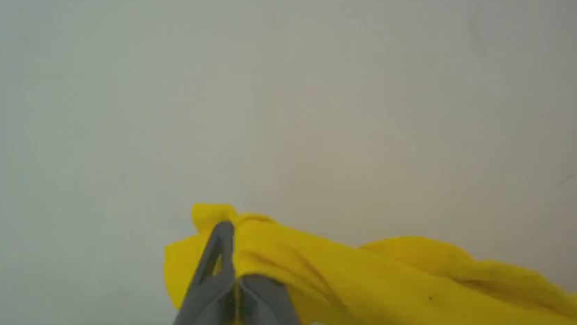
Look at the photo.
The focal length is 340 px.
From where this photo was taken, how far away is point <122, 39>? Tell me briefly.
Relative to the camera, point <122, 39> sits at a depth of 21.3 centimetres.
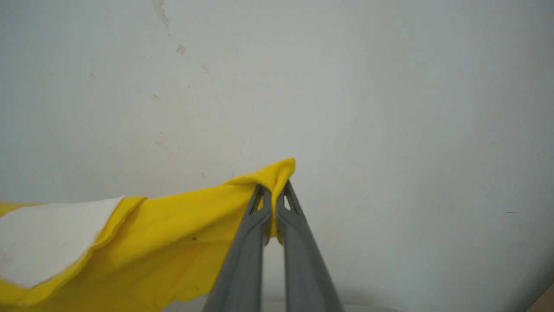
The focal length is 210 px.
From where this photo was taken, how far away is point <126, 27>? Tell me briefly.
Relative to the camera, point <126, 27> sits at a depth of 36.5 centimetres.
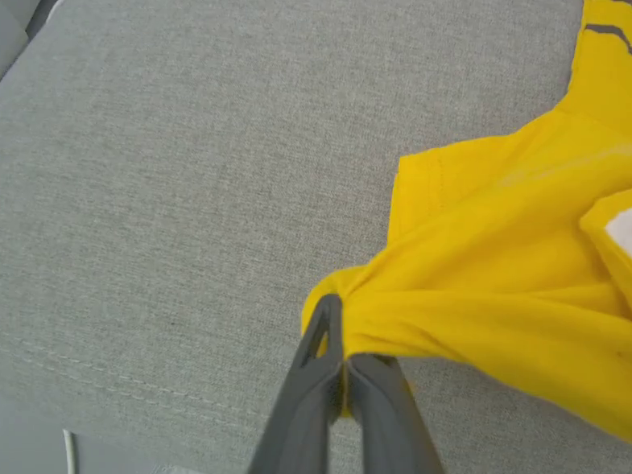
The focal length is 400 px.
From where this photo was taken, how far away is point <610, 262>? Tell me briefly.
Relative to the camera, point <610, 262> sits at a depth of 12.6 centimetres.
